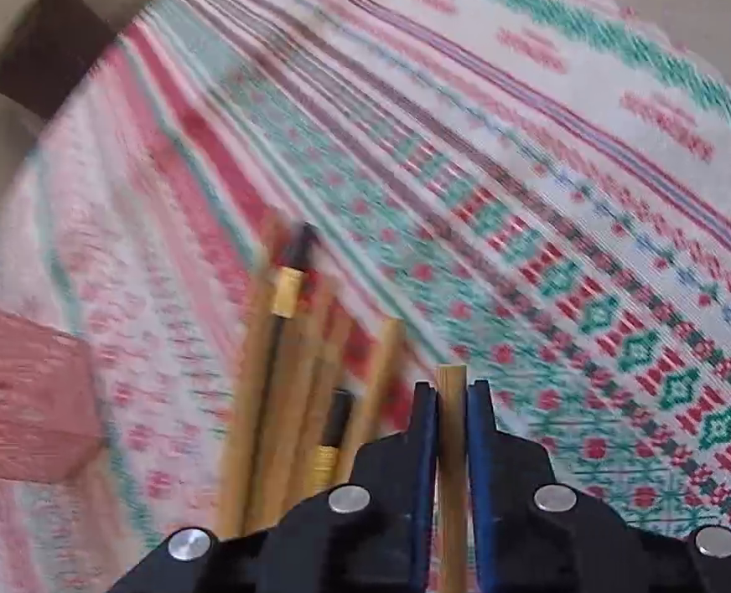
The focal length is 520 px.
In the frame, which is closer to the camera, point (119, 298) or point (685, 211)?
point (685, 211)

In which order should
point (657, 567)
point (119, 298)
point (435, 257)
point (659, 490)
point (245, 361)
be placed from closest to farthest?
point (657, 567) → point (659, 490) → point (435, 257) → point (245, 361) → point (119, 298)

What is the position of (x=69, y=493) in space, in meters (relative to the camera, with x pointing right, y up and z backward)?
(-0.186, -0.120, -0.264)

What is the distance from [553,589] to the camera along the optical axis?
60mm

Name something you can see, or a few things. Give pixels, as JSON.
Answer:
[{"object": "basket", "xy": [0, 389]}]

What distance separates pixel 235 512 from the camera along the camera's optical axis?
0.194 meters

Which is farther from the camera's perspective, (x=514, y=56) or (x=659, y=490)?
(x=514, y=56)

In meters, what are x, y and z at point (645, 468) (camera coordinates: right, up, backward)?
(0.081, -0.052, -0.130)

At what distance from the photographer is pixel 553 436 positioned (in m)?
0.147

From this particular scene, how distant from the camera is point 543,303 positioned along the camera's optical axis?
0.161 metres

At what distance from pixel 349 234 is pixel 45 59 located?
84.5cm

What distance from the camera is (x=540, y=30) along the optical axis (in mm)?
193

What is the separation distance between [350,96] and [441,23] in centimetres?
5.7

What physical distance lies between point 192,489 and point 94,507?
0.092 m

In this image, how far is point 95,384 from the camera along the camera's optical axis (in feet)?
0.897

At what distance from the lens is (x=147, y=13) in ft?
1.313

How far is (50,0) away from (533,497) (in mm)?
989

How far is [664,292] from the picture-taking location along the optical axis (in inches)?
5.54
